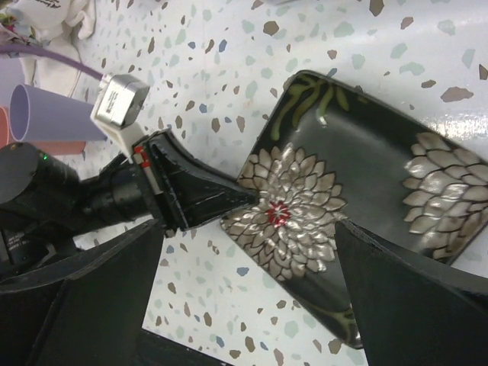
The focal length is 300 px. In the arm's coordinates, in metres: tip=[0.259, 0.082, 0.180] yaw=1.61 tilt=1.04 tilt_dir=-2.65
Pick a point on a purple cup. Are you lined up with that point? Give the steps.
Purple cup: pixel (43, 114)
Where the gripper would land if it went straight down: (351, 209)
Gap right in the picture ~ -0.407 m
Gap up in the picture ~ 0.127 m
Picture right, in the arm's axes = (cos(yaw), sin(yaw)) = (cos(1.61), sin(1.61)) = (-0.039, 0.999)
Picture up, in the arm's axes = (-sin(yaw), cos(yaw)) = (-0.999, -0.039)
Move = gap right * picture right + gap up * picture up = -0.407 * (-0.039, 0.999) + 0.127 * (-0.999, -0.039) = (-0.111, -0.412) m
Goal = tip + move = (0.259, 0.082) + (-0.111, -0.412) = (0.148, -0.330) m
Length of the move = sqrt((-0.111)**2 + (-0.412)**2) = 0.427 m
Lined up (within 0.02 m)? 0.427 >= 0.02, so no
